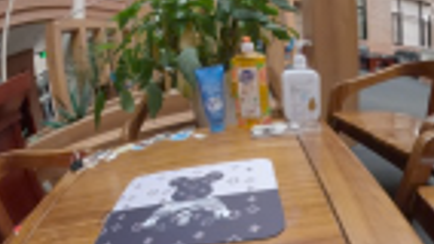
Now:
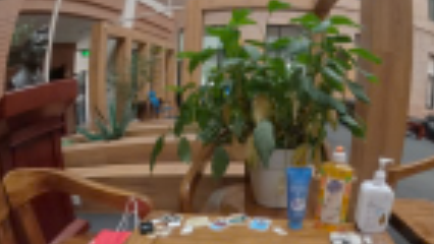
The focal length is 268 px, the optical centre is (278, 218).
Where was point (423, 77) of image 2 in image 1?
[387, 16]
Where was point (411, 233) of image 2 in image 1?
[370, 138]
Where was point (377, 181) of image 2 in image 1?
[297, 65]
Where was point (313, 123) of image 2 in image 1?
hidden
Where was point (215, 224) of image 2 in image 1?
[138, 146]
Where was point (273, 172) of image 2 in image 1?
hidden
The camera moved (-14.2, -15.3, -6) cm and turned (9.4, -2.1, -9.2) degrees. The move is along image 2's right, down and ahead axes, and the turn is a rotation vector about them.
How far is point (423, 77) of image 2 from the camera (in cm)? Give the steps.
Match in image 1: (387, 16)
Lens distortion: too large to triangulate
Estimated depth ≈ 543.6 cm
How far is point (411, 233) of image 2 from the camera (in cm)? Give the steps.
Match in image 1: (370, 138)
Lens distortion: too large to triangulate
Estimated depth ≈ 108.7 cm
